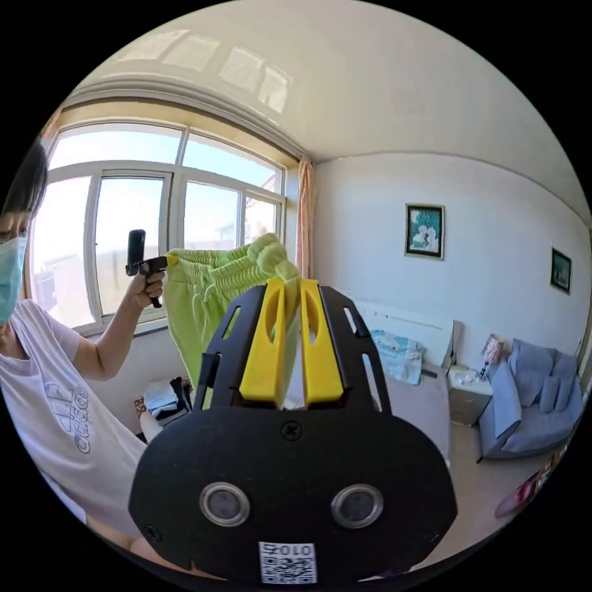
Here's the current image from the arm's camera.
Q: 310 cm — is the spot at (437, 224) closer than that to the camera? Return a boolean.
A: True
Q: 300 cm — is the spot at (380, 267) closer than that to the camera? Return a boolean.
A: True
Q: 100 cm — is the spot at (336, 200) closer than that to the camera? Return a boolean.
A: False
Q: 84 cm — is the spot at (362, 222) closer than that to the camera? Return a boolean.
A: False
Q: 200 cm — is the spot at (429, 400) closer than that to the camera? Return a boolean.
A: True
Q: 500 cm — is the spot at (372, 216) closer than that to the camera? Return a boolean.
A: True
